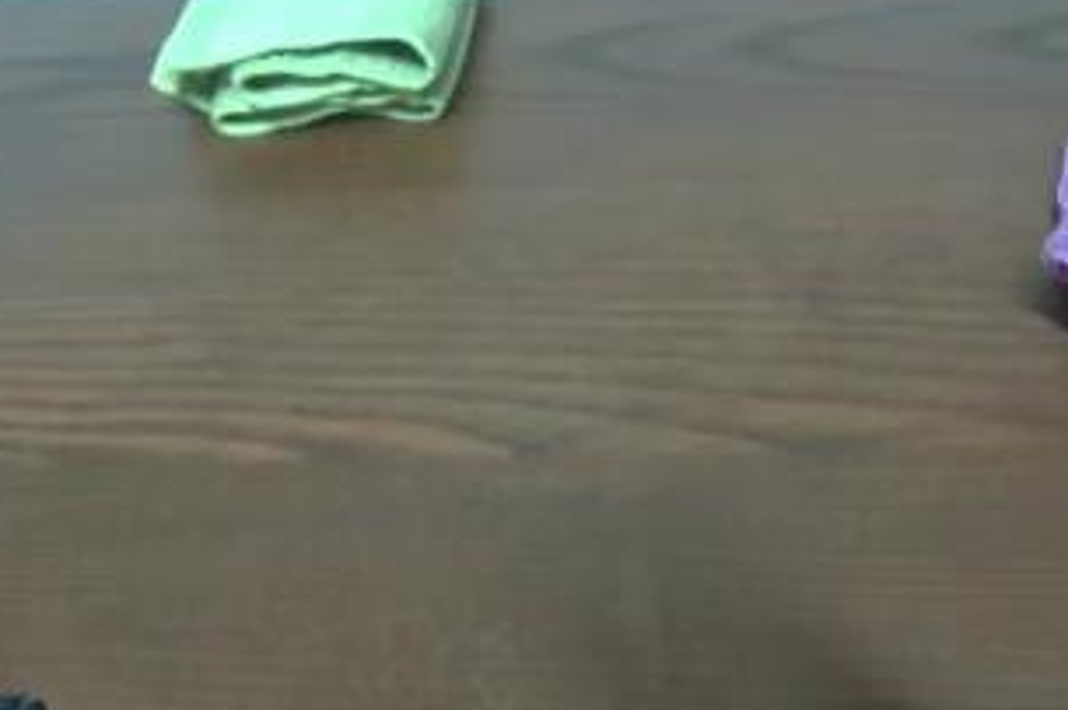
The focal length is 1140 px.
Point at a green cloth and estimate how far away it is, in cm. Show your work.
Pixel: (320, 36)
Edges: (167, 46), (470, 22)
Apparent size = sqrt((470 - 167)^2 + (46 - 22)^2) = 304 px
True size: about 12.6 cm
Depth = focal length * true size / apparent size = 1140 * 12.6 / 304 = 47.2 cm
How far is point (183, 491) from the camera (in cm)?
32.6
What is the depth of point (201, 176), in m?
0.458
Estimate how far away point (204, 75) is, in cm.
46.0
